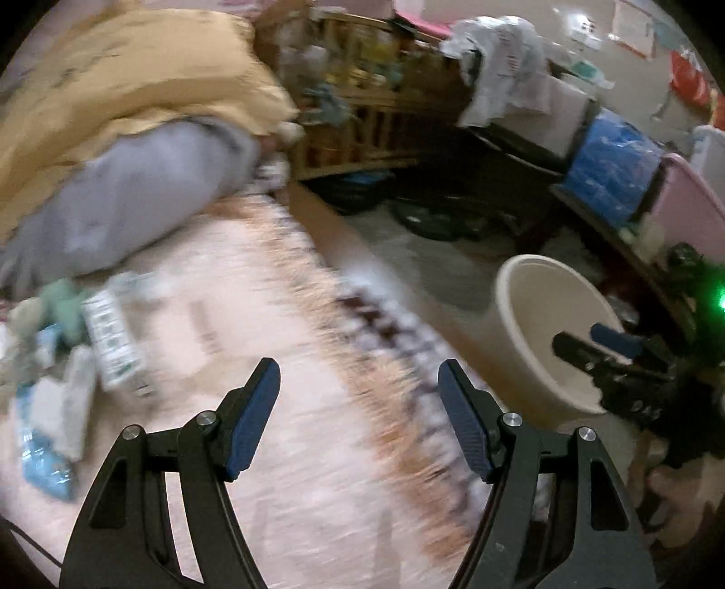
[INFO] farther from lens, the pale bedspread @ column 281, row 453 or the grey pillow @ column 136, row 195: grey pillow
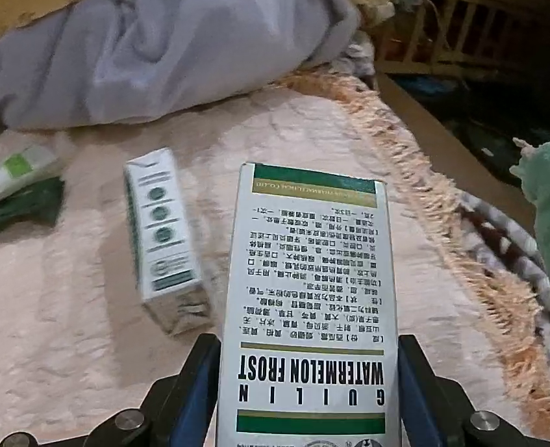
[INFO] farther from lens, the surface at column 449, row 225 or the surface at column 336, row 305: surface at column 449, row 225
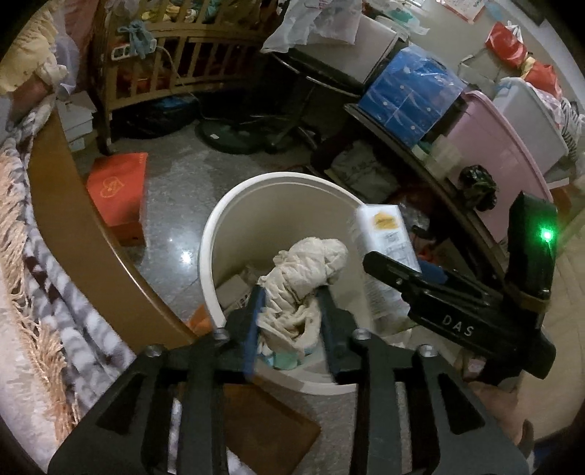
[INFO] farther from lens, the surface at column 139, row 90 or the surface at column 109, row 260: surface at column 139, row 90
